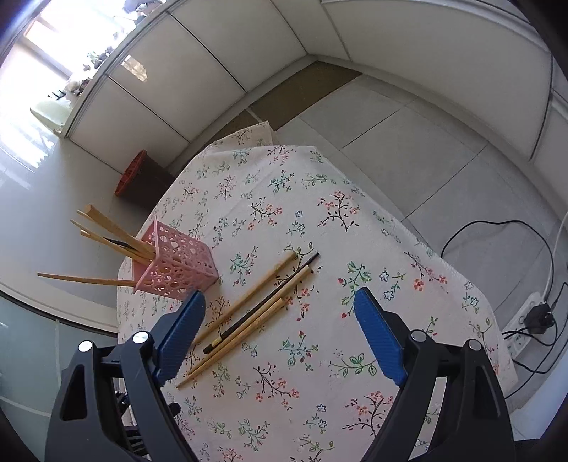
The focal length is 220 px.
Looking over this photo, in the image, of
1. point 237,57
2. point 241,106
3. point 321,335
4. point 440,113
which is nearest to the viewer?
point 321,335

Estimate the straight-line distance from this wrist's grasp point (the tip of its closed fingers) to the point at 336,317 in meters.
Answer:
0.094

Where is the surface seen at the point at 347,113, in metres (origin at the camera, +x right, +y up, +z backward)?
(0.237, 0.429, -0.661)

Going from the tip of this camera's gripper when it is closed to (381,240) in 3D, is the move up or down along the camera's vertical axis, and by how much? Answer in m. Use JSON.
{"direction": "up", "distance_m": 0.031}

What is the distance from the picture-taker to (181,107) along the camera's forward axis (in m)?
0.882

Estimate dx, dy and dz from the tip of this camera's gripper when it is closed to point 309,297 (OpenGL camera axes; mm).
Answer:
(28, -28, -89)

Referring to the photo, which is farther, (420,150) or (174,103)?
(174,103)

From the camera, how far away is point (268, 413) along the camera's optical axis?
0.592ft

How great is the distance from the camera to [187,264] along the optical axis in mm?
260

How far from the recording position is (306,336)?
0.202m

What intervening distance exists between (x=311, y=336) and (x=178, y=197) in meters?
0.397

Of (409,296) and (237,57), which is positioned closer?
(409,296)

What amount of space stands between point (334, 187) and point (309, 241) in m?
0.076

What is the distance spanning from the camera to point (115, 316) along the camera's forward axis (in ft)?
1.546

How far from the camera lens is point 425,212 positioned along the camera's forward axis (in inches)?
16.42

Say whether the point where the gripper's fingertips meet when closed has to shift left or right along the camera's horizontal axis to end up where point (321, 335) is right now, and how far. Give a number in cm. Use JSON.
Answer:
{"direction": "right", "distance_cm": 3.9}

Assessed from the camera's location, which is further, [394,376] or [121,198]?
[121,198]

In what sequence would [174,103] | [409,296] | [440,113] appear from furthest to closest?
[174,103] > [440,113] > [409,296]

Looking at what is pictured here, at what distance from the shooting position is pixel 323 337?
0.192 m

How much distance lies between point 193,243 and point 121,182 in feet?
3.168

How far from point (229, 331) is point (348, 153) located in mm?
563

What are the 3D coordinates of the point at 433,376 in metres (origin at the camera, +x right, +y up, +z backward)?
(0.050, -0.046, -0.047)

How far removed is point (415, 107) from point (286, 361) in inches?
30.17

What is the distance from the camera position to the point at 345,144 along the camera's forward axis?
2.005ft

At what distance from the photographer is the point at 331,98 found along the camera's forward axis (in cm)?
74.0

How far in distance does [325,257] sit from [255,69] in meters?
1.093

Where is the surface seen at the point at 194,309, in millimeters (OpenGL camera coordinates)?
(-42, -36, -96)
